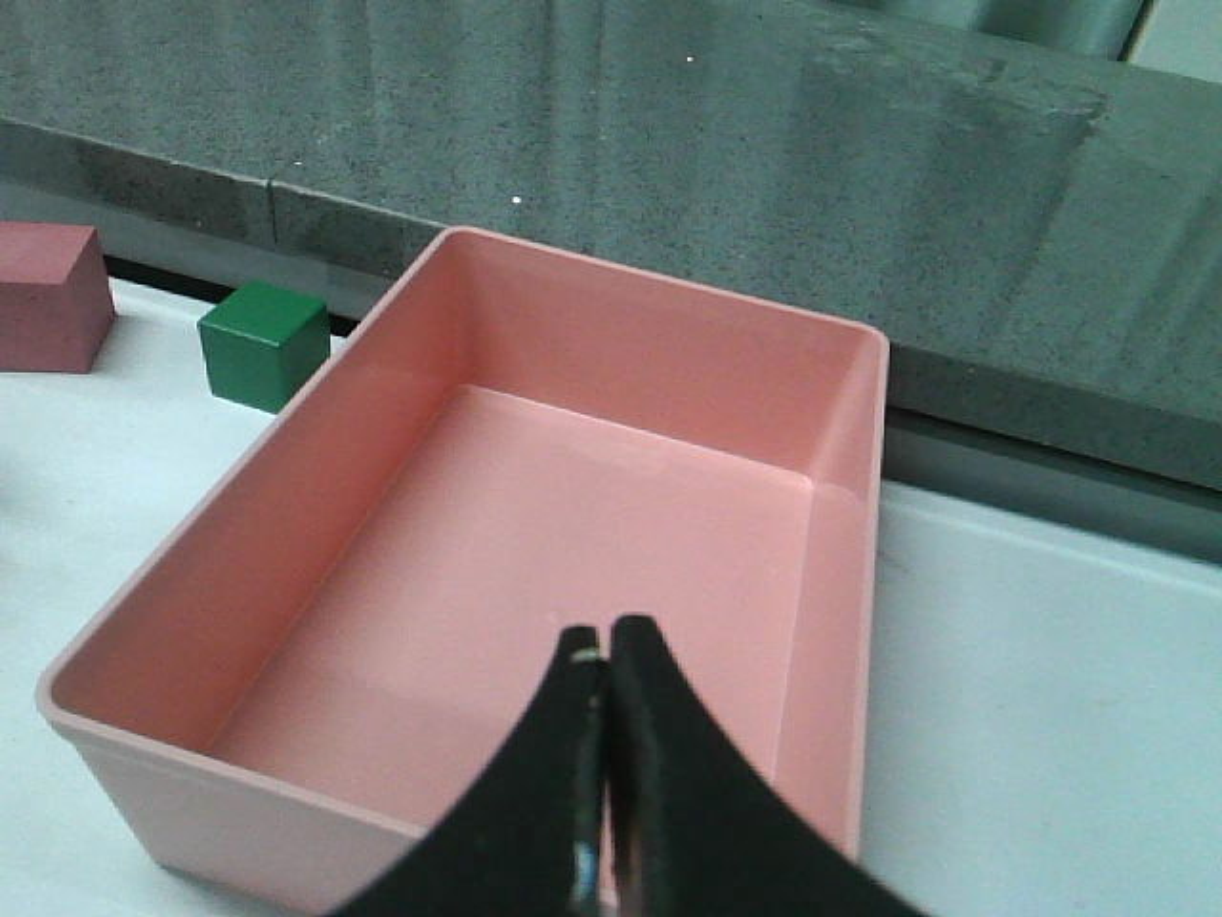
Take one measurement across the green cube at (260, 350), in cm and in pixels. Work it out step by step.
Real size ≈ 6.9 cm
Edge pixels: (245, 404), (278, 286)
Size in pixels = √((278 - 245)² + (404 - 286)²) = 123 px
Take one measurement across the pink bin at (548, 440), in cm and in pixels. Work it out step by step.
Real size ≈ 25.1 cm
Edge pixels: (153, 556), (870, 599)
Size in pixels = √((870 - 153)² + (599 - 556)²) = 718 px
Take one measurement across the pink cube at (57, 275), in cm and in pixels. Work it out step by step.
Real size ≈ 8.1 cm
Edge pixels: (57, 224), (57, 369)
Size in pixels = 369 - 224 = 145 px
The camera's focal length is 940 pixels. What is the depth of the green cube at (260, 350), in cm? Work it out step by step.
Depth = focal length · real size / size in pixels = 940 · 6.9 / 123 = 52.7 cm
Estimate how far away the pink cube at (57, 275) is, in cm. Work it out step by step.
Depth = focal length · real size / size in pixels = 940 · 8.1 / 145 = 52.5 cm
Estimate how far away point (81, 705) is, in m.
0.289
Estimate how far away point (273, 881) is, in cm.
31.1
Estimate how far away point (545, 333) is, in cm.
52.2
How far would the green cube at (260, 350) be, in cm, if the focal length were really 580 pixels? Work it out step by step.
Depth = focal length · real size / size in pixels = 580 · 6.9 / 123 = 32.5 cm
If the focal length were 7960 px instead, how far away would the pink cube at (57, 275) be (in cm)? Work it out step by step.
Depth = focal length · real size / size in pixels = 7960 · 8.1 / 145 = 444.7 cm
